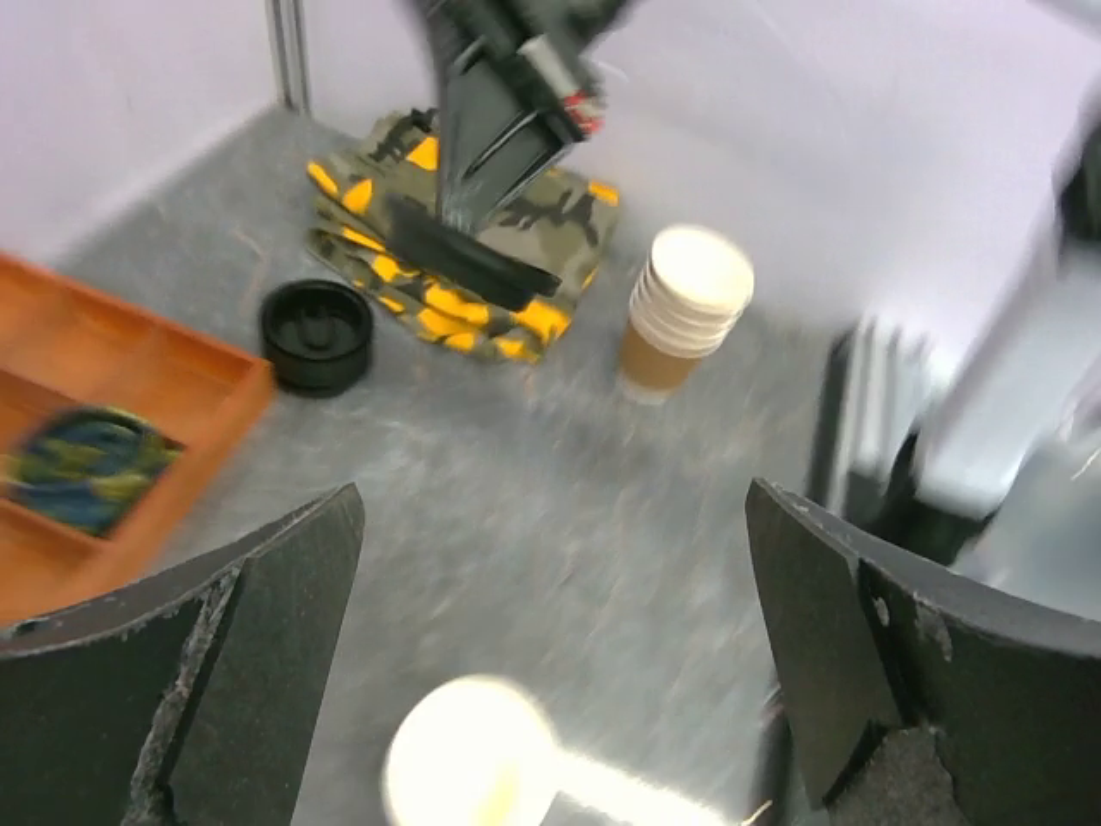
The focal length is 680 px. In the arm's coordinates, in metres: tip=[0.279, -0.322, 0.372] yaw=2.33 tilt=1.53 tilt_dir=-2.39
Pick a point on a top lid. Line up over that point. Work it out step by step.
Top lid: pixel (701, 267)
Going straight down, the gripper lands at: (473, 749)
Gap right in the picture ≈ 0.157 m
Gap up in the picture ≈ 0.357 m
Picture right, in the arm's axes = (cos(yaw), sin(yaw)) = (cos(2.33), sin(2.33)) = (-0.688, 0.725)
Picture up, in the arm's axes = (-sin(yaw), cos(yaw)) = (-0.725, -0.688)
Move = gap right × picture right + gap up × picture up = 0.157 × (-0.688, 0.725) + 0.357 × (-0.725, -0.688) = (-0.367, -0.132) m
Target = tip + move = (0.279, -0.322) + (-0.367, -0.132) = (-0.088, -0.454) m
Distance to move = √((-0.367)² + (-0.132)²) = 0.390 m
Lined up before moving (within 0.02 m)? 0.390 ≥ 0.02, so no
